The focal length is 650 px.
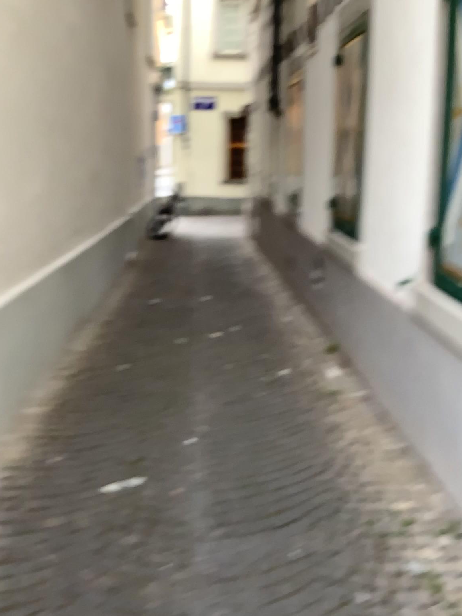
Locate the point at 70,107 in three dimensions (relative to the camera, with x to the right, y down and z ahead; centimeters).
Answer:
(-123, -154, 498)

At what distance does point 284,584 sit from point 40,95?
10.8ft

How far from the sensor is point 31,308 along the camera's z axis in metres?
3.97

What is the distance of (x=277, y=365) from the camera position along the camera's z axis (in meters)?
4.77

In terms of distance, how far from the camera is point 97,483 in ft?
9.81

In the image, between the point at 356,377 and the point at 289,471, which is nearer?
the point at 289,471

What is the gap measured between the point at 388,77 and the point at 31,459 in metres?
2.79

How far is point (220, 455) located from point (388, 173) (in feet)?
5.93

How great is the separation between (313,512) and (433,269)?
3.89ft

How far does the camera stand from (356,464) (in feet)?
10.5

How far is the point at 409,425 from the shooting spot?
3238mm

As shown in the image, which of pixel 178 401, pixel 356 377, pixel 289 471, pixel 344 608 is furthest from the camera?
pixel 356 377

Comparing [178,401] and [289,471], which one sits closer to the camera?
[289,471]

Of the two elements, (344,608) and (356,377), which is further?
(356,377)

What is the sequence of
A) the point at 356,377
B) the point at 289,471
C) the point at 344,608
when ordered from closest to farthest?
the point at 344,608 < the point at 289,471 < the point at 356,377

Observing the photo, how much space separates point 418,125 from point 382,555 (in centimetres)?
193

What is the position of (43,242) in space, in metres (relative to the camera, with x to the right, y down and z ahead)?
(-1.25, -0.43, 4.33)

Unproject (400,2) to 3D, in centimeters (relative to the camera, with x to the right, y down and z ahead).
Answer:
(89, -160, 340)

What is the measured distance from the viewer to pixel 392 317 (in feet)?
11.5

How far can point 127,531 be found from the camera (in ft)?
8.59

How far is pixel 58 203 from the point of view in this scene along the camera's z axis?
471 centimetres

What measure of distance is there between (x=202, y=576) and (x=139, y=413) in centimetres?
160

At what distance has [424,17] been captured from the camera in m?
2.97
